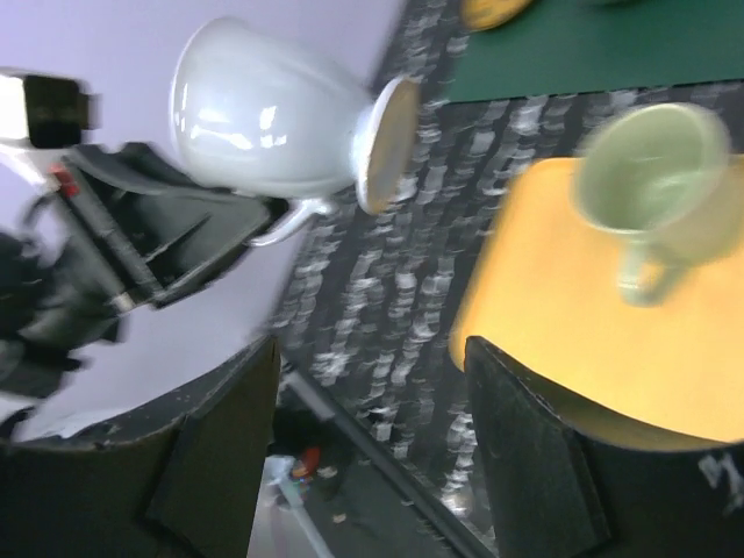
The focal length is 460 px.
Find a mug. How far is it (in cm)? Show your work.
Pixel: (657, 185)
Opposite edges: (624, 115), (700, 263)
Size in pixels = sqrt((700 - 624)**2 + (263 - 115)**2) = 166 px
Real size ~ 11.4 cm
Depth = focal length * real size / size in pixels = 460 * 11.4 / 166 = 31.6 cm
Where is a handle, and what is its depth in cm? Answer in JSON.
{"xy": [303, 209], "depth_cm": 23.1}
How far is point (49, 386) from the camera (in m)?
0.34
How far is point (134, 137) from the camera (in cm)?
67.8
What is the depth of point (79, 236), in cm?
25.4
